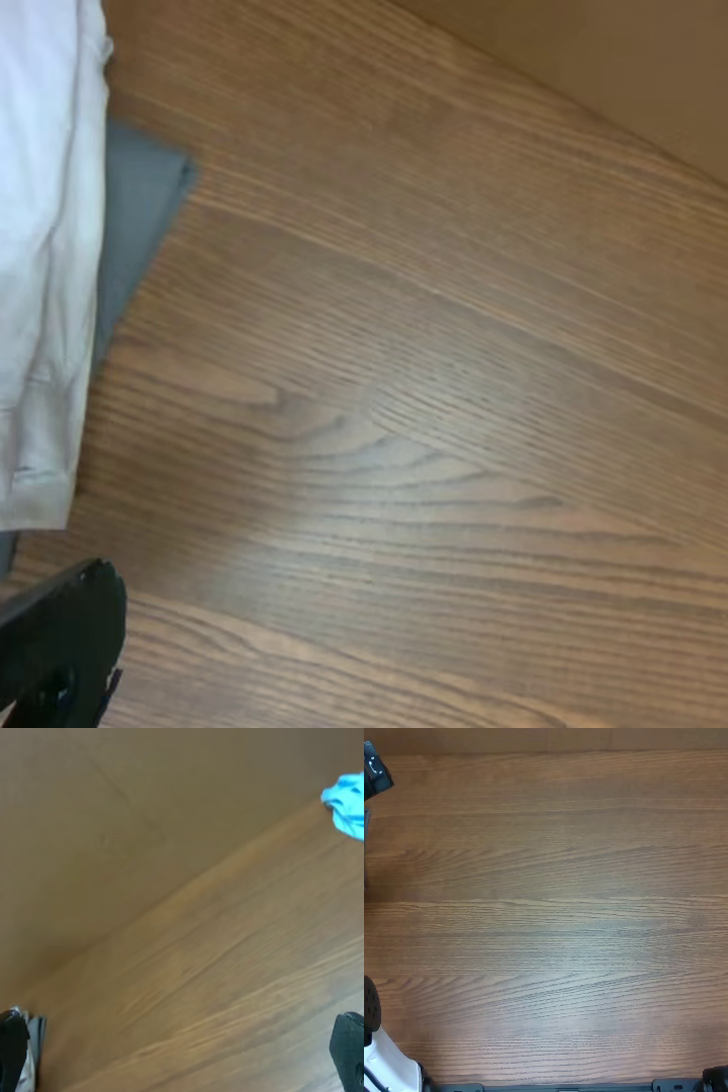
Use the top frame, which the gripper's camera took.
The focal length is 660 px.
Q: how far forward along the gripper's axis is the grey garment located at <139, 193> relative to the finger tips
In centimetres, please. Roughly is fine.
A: 26
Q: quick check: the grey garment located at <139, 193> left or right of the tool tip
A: left
